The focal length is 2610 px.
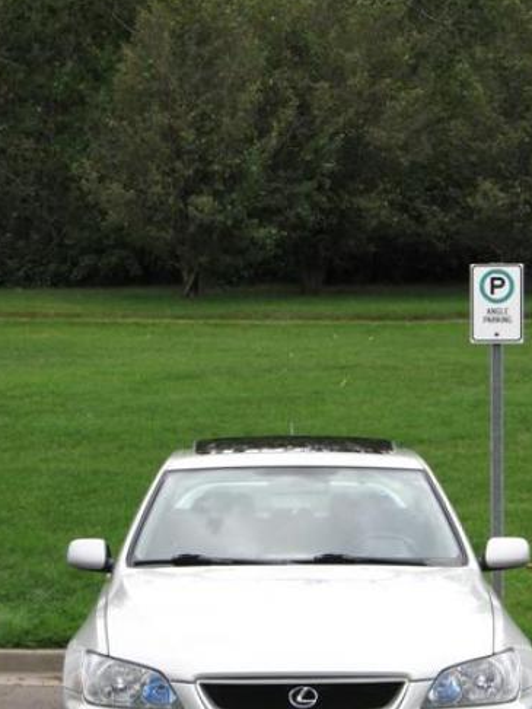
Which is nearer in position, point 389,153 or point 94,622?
point 94,622

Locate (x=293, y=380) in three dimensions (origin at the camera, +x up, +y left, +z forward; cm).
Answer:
(-34, -37, 3463)

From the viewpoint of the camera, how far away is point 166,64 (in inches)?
2624

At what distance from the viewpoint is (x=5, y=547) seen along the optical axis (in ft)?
63.7

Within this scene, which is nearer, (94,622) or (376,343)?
(94,622)

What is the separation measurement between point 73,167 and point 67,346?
97.3ft

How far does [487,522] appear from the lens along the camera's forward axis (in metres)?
20.6

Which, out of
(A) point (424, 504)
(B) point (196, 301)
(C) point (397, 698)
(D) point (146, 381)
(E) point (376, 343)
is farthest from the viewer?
(B) point (196, 301)

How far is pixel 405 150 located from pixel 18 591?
58.2 meters

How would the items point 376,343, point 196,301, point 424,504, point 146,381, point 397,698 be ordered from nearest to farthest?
point 397,698
point 424,504
point 146,381
point 376,343
point 196,301

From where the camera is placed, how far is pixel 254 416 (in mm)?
29229

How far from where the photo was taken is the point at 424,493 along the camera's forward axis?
12.1 m

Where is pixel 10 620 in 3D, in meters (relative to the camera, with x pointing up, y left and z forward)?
(-1.69, 1.62, 16.52)

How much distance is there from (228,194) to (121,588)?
5678cm

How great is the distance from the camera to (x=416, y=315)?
5907 cm

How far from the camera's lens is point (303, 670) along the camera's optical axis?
910 cm

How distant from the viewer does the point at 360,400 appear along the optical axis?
31386mm

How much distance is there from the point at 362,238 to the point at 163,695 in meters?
67.1

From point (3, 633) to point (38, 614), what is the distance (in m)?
0.70

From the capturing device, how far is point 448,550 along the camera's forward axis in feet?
37.5

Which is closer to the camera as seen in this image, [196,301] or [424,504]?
[424,504]

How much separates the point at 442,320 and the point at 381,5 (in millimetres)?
21382

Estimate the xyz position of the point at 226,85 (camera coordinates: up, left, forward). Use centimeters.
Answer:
(687, 100, 6679)
